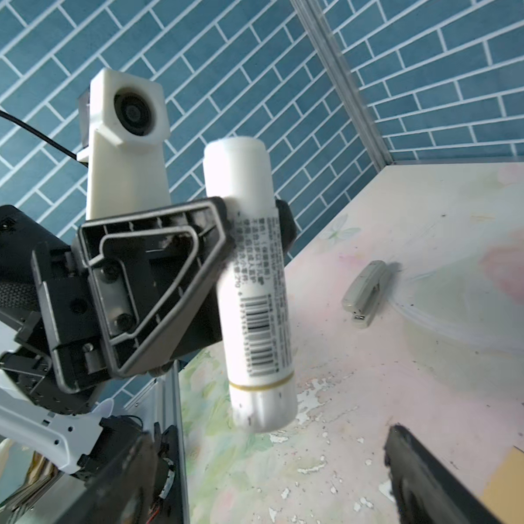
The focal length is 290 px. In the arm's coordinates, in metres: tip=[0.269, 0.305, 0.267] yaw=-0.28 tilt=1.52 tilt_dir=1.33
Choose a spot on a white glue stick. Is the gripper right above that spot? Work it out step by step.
White glue stick: at (238, 168)
Going straight down, the gripper lands: below the image
Gap right in the image: about 0.036 m
Gap up in the image: about 0.043 m
Image right, in the arm's axes = (cos(yaw), sin(yaw)) = (cos(-0.28), sin(-0.28)) = (0.961, -0.276)
Image up, in the arm's axes = (-sin(yaw), cos(yaw)) = (0.276, 0.961)
Move = gap right * image right + gap up * image up = 0.036 * (0.961, -0.276) + 0.043 * (0.276, 0.961) = (0.046, 0.031) m
Goal = tip + move = (0.269, 0.305) + (0.046, 0.031) = (0.315, 0.336) m
Distance to move = sqrt(0.046^2 + 0.031^2) = 0.055 m
Lined up (within 0.02 m)? 0.055 >= 0.02, so no
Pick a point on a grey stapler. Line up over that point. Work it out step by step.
Grey stapler: at (360, 301)
Going straight down, the gripper lands: below the image
Gap right in the image: about 0.023 m
Gap up in the image: about 0.297 m
Image right, in the arm's axes = (cos(yaw), sin(yaw)) = (cos(-0.28), sin(-0.28)) = (0.961, -0.276)
Image up, in the arm's axes = (-sin(yaw), cos(yaw)) = (0.276, 0.961)
Move = gap right * image right + gap up * image up = 0.023 * (0.961, -0.276) + 0.297 * (0.276, 0.961) = (0.104, 0.279) m
Goal = tip + move = (0.269, 0.305) + (0.104, 0.279) = (0.373, 0.584) m
Distance to move = sqrt(0.104^2 + 0.279^2) = 0.298 m
Lined up before the move (within 0.02 m)? 0.298 >= 0.02, so no
